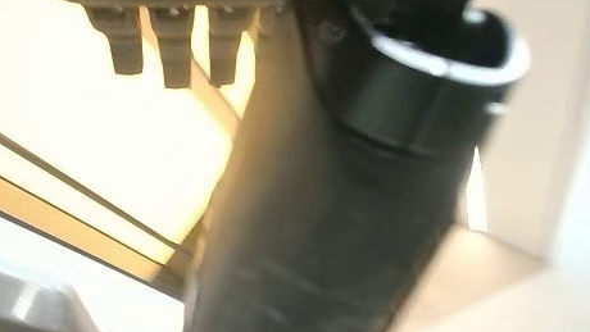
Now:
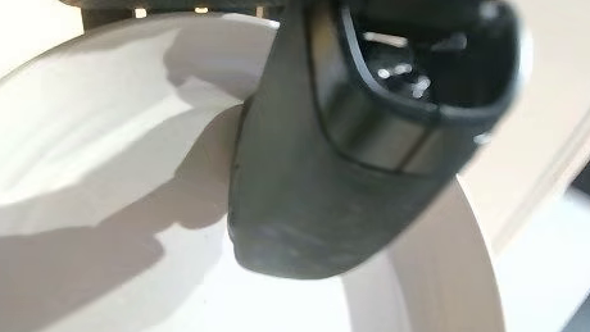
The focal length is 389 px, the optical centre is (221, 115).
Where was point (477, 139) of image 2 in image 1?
on the gripper
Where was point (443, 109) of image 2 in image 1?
on the gripper
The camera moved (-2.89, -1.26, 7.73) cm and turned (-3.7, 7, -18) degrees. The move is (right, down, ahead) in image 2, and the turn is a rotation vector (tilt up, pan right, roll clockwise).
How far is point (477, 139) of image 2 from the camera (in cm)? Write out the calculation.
Match in image 1: it moves with the camera, so can't triangulate
Depth by eye ≈ 5.6 cm
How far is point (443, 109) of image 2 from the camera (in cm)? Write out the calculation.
Match in image 1: it moves with the camera, so can't triangulate
Depth by eye ≈ 5.2 cm
